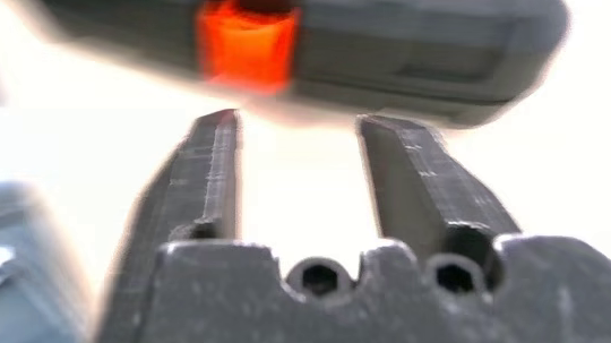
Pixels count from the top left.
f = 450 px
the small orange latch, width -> About 1.4 inches.
